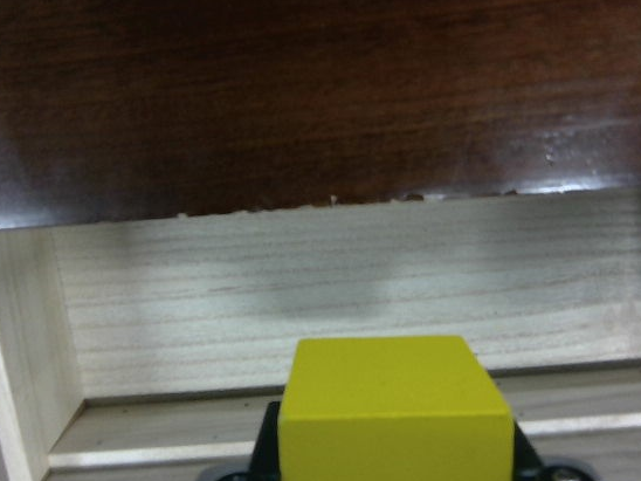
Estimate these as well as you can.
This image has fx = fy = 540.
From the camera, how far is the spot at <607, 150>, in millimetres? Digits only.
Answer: 156
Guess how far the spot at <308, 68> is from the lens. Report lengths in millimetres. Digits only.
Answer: 156
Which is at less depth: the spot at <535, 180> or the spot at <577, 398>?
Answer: spot at <535, 180>
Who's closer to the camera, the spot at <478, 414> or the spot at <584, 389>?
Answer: spot at <478, 414>
